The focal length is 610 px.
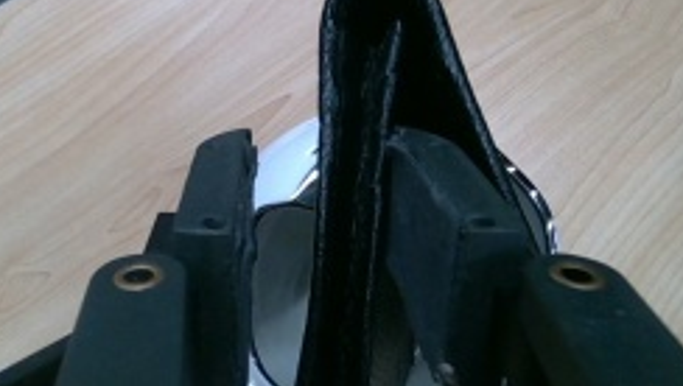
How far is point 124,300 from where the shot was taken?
0.219 ft

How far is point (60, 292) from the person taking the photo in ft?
0.997

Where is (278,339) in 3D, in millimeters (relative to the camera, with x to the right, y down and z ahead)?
(-23, 51, 216)

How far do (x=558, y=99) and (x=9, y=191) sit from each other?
1.074 ft

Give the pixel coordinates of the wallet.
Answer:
[365, 158]

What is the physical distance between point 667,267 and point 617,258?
0.083 ft

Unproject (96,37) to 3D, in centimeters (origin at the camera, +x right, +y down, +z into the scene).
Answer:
(-16.0, -10.1, 37.5)

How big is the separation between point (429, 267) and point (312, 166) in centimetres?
12.9

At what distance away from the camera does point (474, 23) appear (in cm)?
40.3

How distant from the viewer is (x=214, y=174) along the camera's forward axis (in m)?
0.093

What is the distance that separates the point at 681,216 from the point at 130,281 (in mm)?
351

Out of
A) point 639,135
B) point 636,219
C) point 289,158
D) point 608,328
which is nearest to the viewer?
point 608,328

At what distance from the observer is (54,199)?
12.78 inches

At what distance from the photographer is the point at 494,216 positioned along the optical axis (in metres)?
0.082

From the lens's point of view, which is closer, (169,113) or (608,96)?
(169,113)

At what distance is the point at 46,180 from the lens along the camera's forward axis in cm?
32.9

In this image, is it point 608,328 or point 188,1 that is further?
point 188,1

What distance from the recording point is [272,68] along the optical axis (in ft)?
1.232
